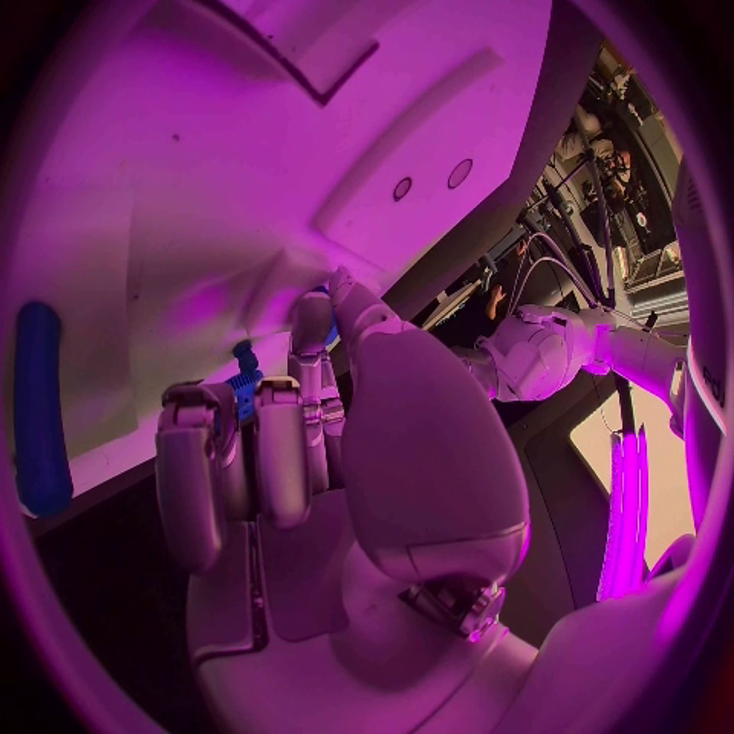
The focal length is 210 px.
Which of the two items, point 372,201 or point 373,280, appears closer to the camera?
point 372,201

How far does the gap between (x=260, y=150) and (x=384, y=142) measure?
0.048 m

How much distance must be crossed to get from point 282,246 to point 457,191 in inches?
4.98

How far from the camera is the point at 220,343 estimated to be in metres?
0.105

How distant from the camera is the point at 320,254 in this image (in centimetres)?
10.3

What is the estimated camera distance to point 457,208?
0.147 m

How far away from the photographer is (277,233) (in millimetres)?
76

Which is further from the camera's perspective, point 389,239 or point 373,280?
point 373,280

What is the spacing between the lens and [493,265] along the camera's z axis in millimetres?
998

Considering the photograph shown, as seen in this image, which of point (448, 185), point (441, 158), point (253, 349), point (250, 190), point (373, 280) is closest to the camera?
point (250, 190)

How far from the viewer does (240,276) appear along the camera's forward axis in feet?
0.261

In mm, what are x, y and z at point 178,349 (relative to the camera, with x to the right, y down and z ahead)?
(-91, -7, 78)

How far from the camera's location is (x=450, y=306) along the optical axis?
4.812 feet

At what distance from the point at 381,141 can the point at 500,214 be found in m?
0.324

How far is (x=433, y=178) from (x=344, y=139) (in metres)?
0.060

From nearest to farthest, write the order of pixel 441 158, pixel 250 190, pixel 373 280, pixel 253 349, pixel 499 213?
1. pixel 250 190
2. pixel 441 158
3. pixel 253 349
4. pixel 373 280
5. pixel 499 213

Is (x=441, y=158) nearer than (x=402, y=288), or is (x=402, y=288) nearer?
(x=441, y=158)

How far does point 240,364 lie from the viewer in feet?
0.397

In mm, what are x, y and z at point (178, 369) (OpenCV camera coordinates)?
(-103, 1, 89)

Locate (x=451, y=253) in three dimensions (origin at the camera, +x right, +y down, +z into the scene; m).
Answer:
(0.136, -0.137, 0.275)

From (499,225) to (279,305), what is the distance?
0.422 metres

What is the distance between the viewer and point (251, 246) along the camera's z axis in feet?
0.235
